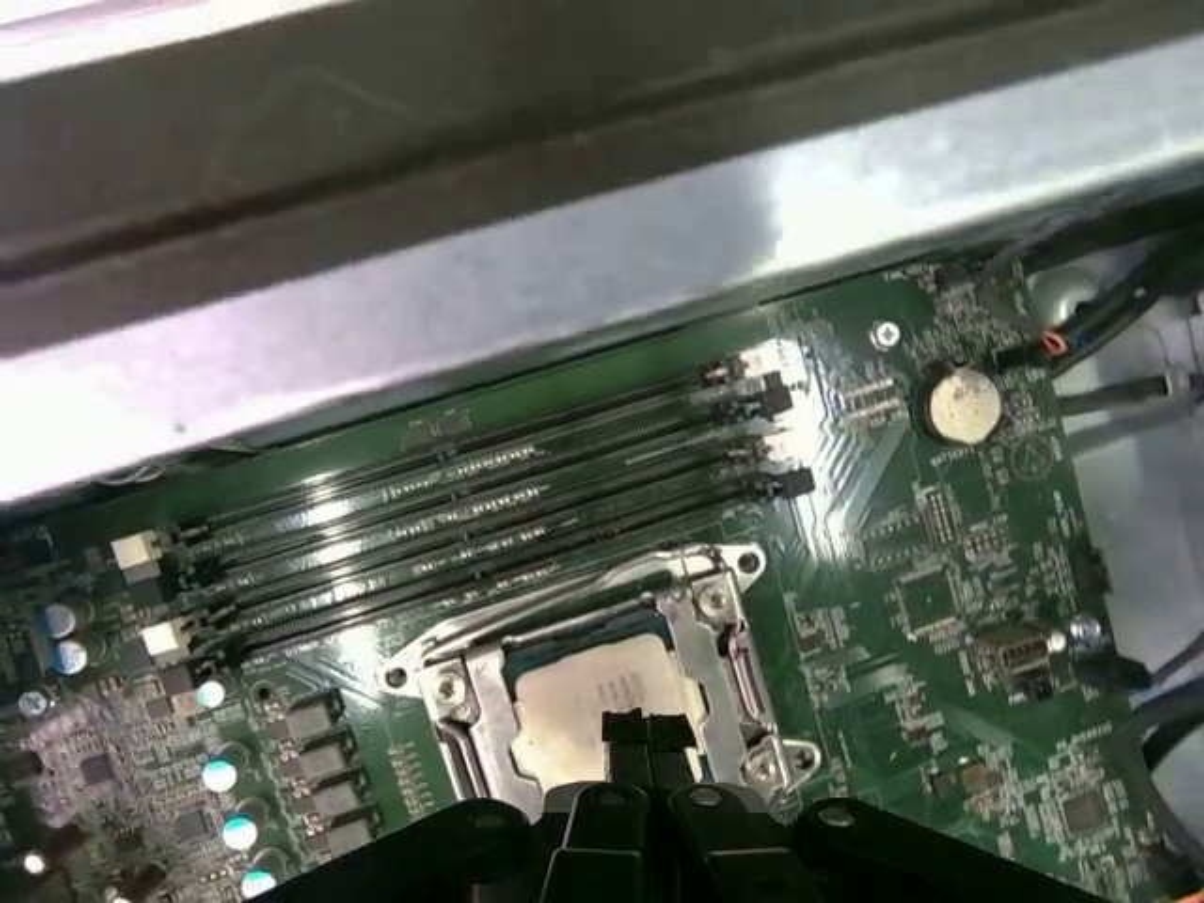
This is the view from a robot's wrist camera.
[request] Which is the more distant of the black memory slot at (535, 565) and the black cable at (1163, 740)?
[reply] black cable
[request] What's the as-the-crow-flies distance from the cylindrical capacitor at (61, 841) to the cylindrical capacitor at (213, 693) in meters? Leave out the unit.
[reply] 0.052
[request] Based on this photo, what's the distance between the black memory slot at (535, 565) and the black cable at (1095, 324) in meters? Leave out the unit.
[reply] 0.175
